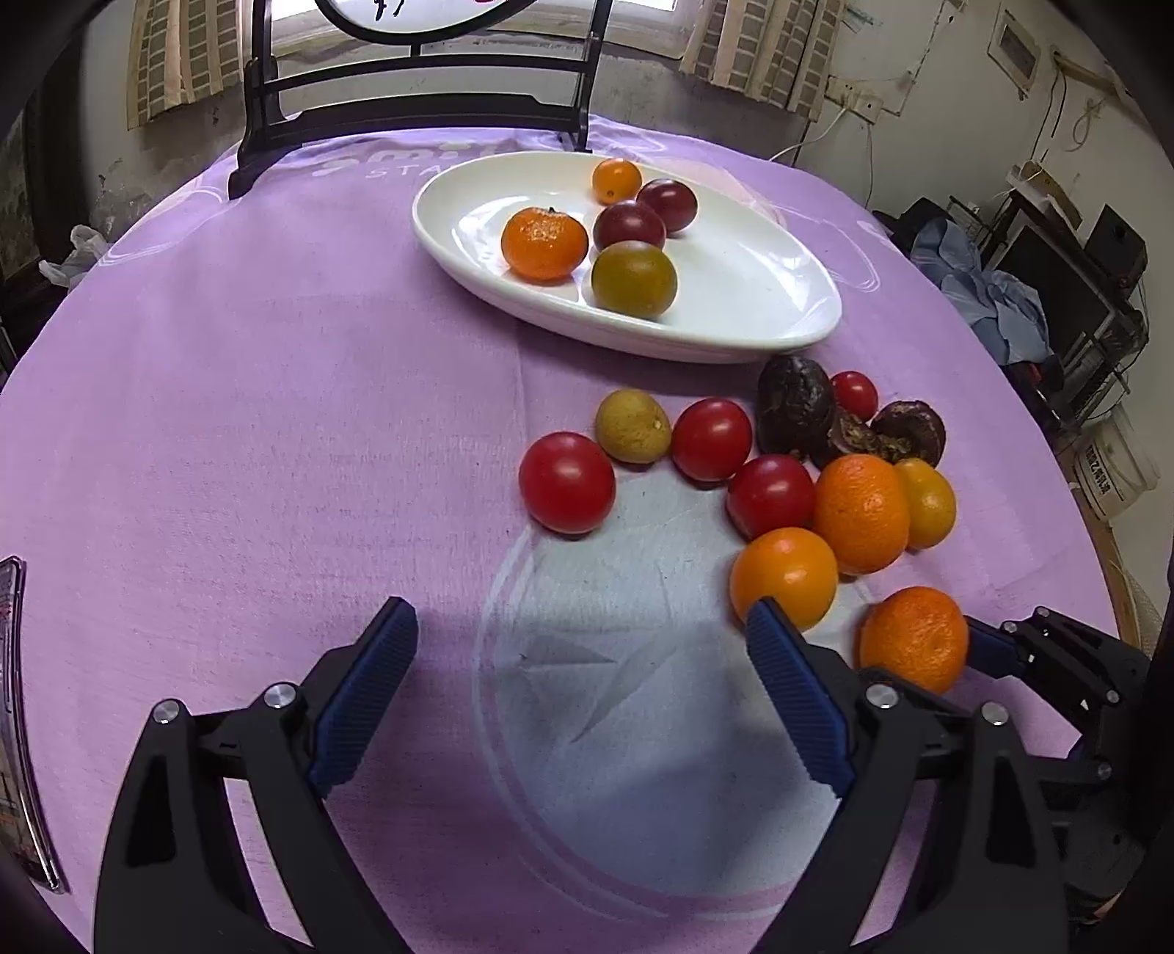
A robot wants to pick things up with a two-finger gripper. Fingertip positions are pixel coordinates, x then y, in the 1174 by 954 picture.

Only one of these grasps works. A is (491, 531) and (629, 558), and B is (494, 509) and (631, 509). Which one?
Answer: B

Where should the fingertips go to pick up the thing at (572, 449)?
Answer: [[488, 474], [640, 514]]

